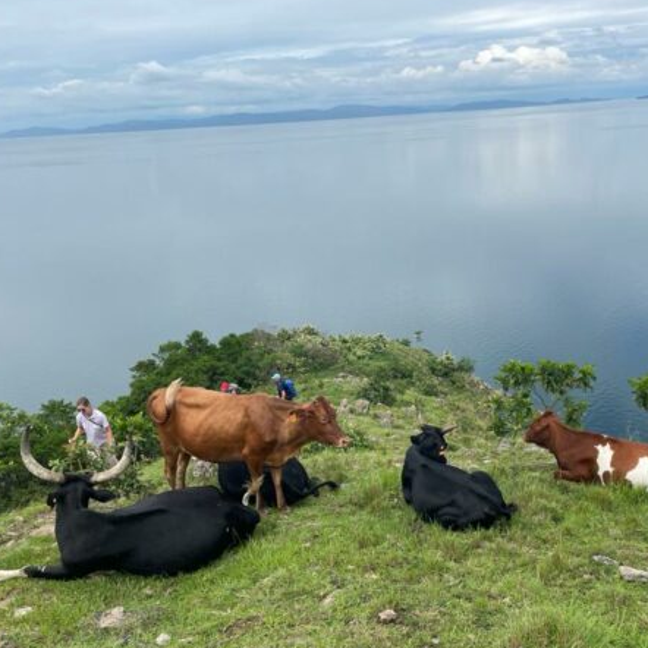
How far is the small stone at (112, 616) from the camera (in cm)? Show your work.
Edges: (97, 619), (127, 619)
Real size ~ 24.9 cm
Size in the image = 127 - 97 = 30 px
Focal length ~ 720 px
Distance from the camera = focal length * real size / size in the image = 720 * 24.9 / 30 = 597.6 cm
